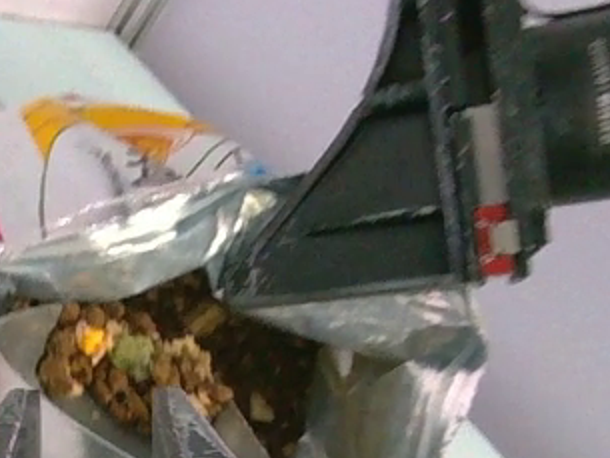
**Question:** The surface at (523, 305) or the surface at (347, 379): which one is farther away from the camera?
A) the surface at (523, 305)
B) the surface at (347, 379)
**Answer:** A

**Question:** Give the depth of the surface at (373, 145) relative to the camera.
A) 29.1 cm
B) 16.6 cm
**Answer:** A

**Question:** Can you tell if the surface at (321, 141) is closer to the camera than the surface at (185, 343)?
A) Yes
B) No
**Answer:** B

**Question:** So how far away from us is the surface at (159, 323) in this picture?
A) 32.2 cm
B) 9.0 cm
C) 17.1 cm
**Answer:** A

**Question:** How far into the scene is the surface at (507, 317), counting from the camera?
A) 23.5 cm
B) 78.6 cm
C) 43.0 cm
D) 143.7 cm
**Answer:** B

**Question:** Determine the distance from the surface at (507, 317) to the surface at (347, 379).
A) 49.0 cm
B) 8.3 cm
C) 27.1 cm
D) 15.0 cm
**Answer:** A

